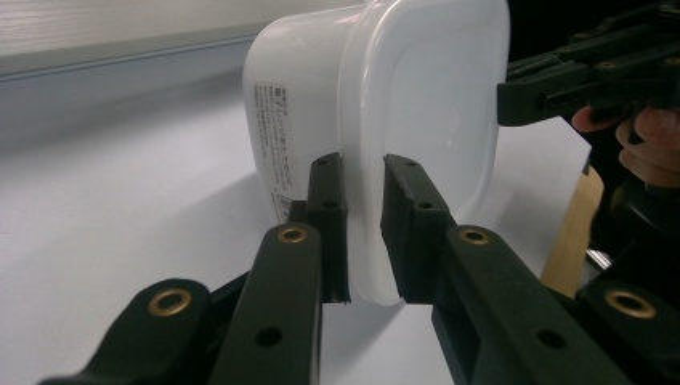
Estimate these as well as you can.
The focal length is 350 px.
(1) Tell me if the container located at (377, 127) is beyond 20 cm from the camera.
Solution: no
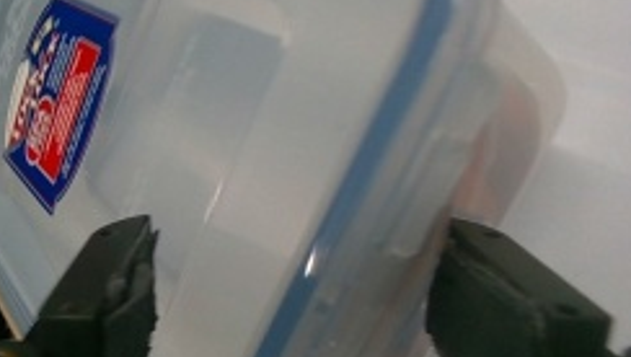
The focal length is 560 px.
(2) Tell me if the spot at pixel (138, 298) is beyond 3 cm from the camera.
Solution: yes
